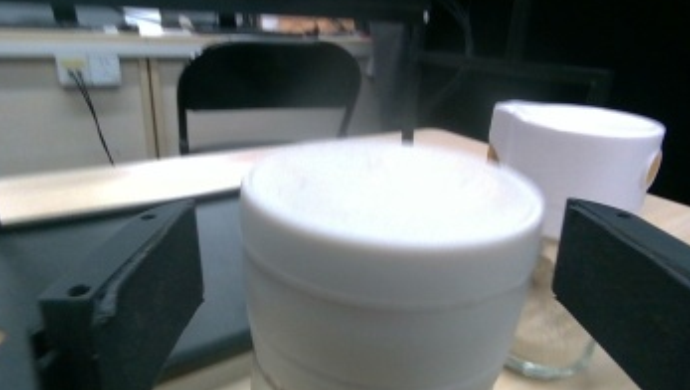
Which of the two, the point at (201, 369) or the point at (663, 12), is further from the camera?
The point at (663, 12).
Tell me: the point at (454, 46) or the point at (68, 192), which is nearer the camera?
The point at (68, 192).
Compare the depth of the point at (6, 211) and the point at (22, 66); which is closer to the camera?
The point at (6, 211).
